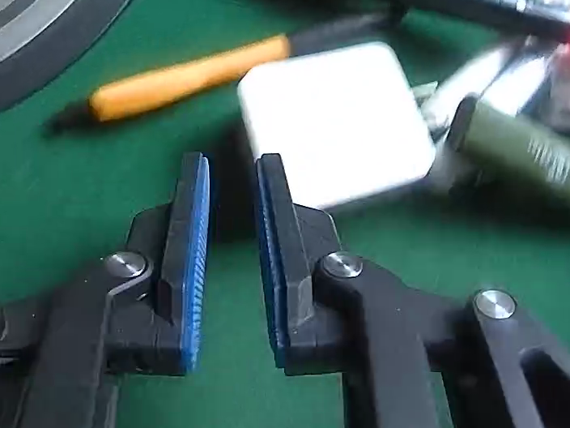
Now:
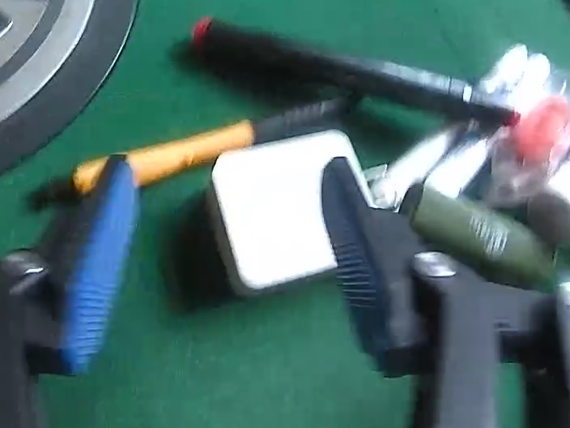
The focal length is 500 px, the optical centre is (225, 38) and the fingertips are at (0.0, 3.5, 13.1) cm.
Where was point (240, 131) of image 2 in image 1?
[274, 45]
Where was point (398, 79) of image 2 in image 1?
out of view
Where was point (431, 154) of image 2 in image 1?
[486, 70]
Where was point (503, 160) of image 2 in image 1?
[562, 80]
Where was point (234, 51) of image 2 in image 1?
out of view
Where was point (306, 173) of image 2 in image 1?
[349, 86]
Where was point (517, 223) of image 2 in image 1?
out of view
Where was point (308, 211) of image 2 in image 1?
[354, 127]
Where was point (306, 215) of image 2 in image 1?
[352, 131]
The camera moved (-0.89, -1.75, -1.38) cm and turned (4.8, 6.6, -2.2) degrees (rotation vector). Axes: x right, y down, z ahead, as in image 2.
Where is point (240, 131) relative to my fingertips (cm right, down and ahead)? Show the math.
In image 1: (274, 45)
Lens distortion: small
With the camera's turn undone = (274, 45) rotated by (-4.8, -6.6, 2.2) degrees = (215, 88)
Disparity in y = 88 - 131 = -43 px
Pixels from centre = 88 - 38 = 50 px
Depth = (focal length * move down - pixels from centre * move ahead) / disparity = (500 * (-1.75) - 50 * (-1.38)) / (-43) = (-875 - (-69)) / (-43) = -806 / (-43) = 18.7 cm
Right of the camera = (x - centre x) * depth / focal length = (240 - 225) * 18.7 / 500 = 0.6 cm
Down from the camera = (y - centre y) * depth / focal length = (131 - 38) * 18.7 / 500 = 3.5 cm
From the fingertips = (right, down, depth) - fingertips = (0.6, 3.5, 18.7) - (0.0, 3.5, 13.1) = (0.6, 0.0, 5.6) cm
Between the fingers? no
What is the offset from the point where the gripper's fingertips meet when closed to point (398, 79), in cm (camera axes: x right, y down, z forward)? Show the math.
In image 1: out of view, so can't triangulate
Depth: about 19.4 cm
Right of the camera: about 7.1 cm
Down from the camera: about 1.6 cm
From the fingertips = (right, down, depth) - fingertips = (7.1, 1.6, 19.4) - (0.0, 3.5, 13.1) = (7.1, -1.9, 6.3) cm
Between the fingers? no
